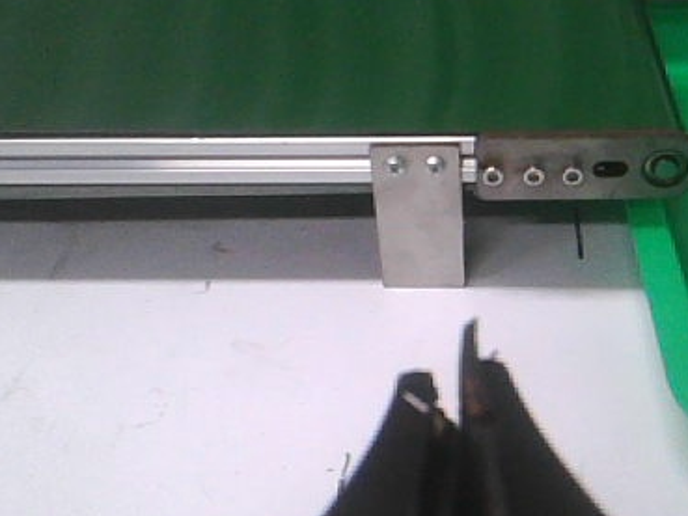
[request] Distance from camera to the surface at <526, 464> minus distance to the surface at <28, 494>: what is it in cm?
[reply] -22.4 centimetres
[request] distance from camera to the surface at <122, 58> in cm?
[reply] 39.9 centimetres
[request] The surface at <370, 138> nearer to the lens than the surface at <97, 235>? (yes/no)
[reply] Yes
